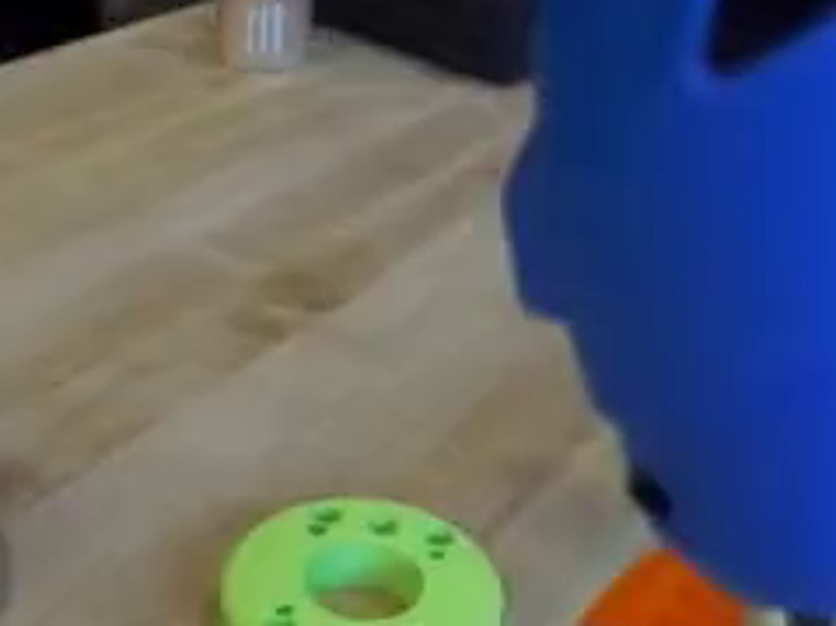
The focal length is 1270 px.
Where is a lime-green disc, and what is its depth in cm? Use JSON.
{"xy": [358, 578], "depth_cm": 41.3}
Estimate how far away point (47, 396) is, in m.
0.50
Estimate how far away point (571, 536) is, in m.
0.46
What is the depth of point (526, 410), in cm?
53.0
